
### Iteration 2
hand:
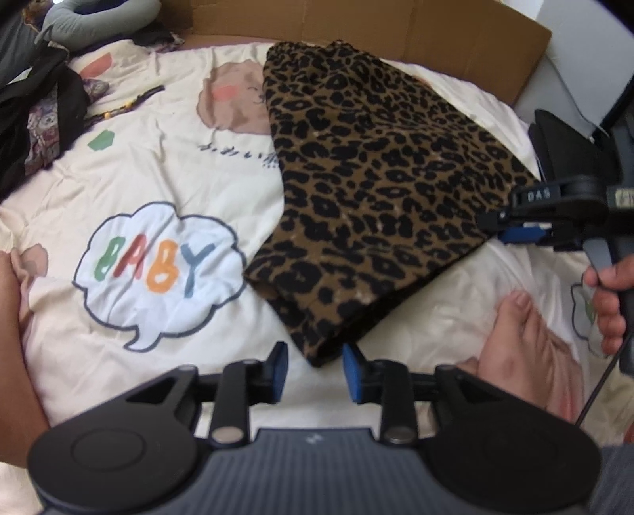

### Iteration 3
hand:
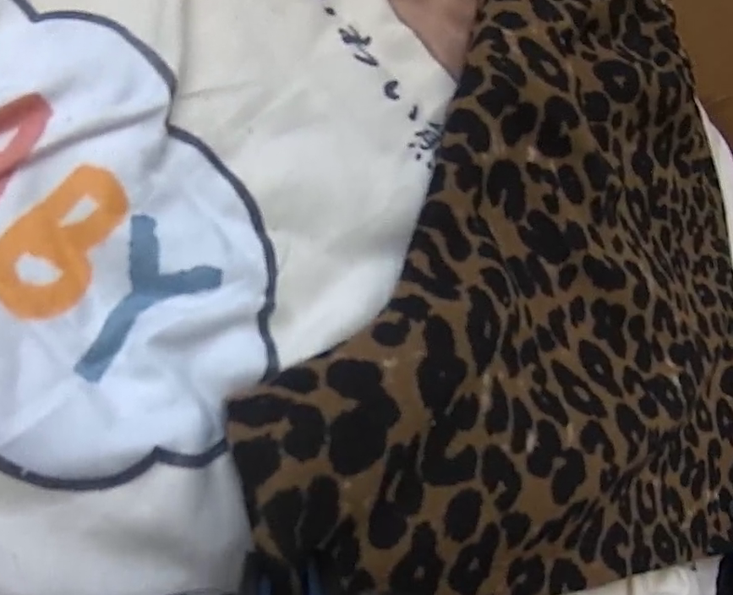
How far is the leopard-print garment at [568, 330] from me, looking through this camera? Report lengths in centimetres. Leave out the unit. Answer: 26.0
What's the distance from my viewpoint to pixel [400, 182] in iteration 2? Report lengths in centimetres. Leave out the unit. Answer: 25.7
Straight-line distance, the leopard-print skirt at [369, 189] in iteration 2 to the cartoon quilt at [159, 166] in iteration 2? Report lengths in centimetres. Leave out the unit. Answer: 21.4
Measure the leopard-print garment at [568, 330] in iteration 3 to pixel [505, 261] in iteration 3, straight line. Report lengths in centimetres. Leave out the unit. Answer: 4.6
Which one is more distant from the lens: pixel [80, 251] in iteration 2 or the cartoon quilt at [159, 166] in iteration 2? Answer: cartoon quilt at [159, 166] in iteration 2
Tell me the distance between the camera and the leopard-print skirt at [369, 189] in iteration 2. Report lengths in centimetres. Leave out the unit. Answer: 25.4
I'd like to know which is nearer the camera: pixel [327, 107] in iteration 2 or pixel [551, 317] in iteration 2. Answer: pixel [551, 317] in iteration 2
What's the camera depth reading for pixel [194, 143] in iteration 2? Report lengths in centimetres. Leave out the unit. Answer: 27.9
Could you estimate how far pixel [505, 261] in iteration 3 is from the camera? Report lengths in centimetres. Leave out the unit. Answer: 24.2
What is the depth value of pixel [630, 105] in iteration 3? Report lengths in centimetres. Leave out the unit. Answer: 31.1
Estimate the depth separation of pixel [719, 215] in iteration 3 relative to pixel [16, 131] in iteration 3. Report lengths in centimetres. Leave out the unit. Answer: 22.8
